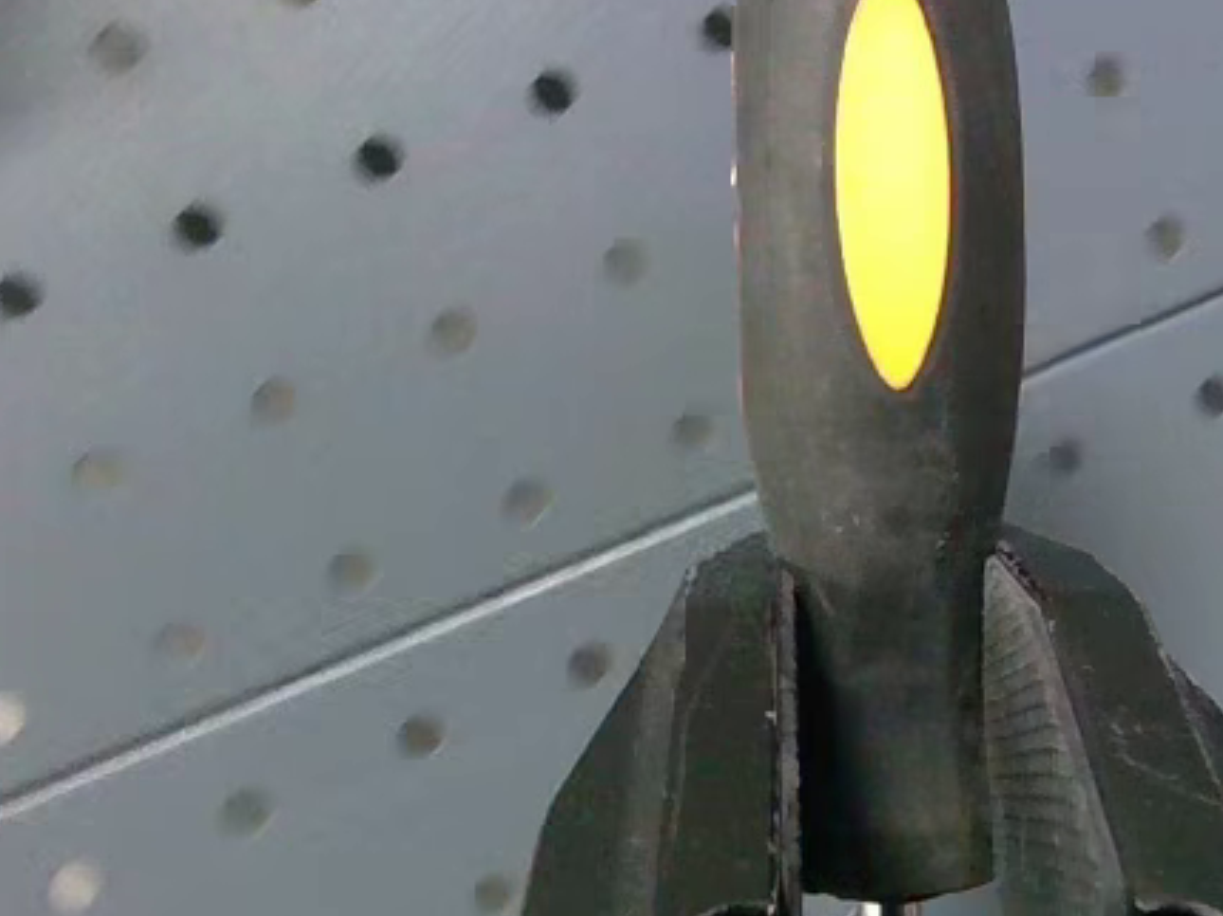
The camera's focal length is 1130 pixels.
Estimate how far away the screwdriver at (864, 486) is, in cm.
9.1
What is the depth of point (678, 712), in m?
0.07
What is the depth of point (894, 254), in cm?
8.3
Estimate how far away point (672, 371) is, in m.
0.15
